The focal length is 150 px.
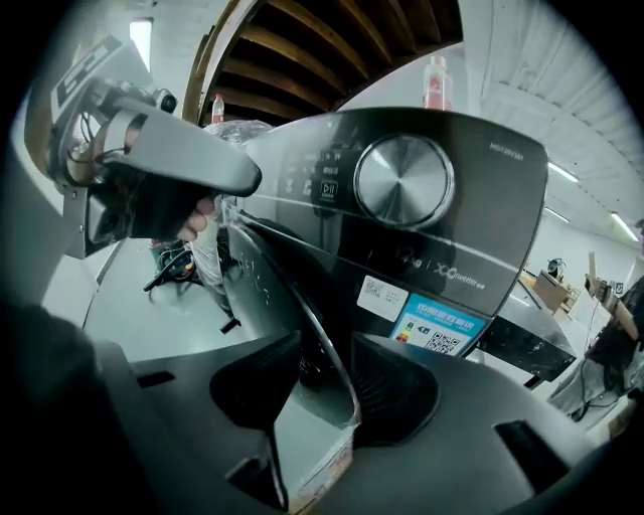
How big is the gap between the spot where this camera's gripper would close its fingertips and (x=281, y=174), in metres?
0.168

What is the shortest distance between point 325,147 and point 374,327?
0.174m

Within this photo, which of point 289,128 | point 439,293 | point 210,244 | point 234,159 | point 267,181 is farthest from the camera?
point 210,244

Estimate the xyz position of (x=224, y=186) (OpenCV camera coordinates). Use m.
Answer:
(-0.056, -0.040, 0.071)

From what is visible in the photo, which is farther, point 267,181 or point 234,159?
point 267,181

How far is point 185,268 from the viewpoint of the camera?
3.444 feet

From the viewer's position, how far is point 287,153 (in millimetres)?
148

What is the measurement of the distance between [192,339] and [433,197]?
44.42 inches

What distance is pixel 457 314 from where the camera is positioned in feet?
0.292

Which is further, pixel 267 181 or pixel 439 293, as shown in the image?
pixel 267 181

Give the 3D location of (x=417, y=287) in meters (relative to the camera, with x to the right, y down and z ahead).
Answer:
(0.068, 0.021, 0.103)

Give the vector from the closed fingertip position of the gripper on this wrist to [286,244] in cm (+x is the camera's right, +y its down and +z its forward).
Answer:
(-4.1, -7.0, 7.4)

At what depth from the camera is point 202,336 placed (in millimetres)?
684

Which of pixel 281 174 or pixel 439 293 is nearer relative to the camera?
pixel 439 293

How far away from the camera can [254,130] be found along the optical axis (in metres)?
0.575

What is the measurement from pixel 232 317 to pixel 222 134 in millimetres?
1007

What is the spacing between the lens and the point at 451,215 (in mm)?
74

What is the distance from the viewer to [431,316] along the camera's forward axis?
4.01 inches

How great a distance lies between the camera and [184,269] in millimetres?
1050

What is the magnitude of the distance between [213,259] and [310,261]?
798 millimetres

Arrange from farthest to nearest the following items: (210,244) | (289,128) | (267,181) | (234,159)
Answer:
(210,244), (267,181), (289,128), (234,159)

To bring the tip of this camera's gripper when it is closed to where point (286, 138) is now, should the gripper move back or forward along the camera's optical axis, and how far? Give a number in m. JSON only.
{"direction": "forward", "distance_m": 0.037}

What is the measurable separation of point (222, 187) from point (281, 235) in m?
0.114

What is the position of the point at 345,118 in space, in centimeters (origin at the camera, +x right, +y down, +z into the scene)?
(1.7, -11.8, 10.0)

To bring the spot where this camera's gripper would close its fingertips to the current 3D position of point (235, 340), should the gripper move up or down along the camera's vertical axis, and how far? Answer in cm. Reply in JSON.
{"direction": "down", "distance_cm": 40.4}

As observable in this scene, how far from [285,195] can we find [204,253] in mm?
839

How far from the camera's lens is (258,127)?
0.583 metres
